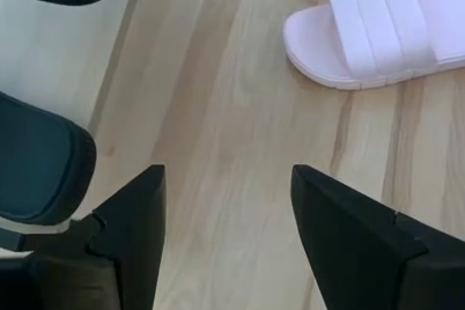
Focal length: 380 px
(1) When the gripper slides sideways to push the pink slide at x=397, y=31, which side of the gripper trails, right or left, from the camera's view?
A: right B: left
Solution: B
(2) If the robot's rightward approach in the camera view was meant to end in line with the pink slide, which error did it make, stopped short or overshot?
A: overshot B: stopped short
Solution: B
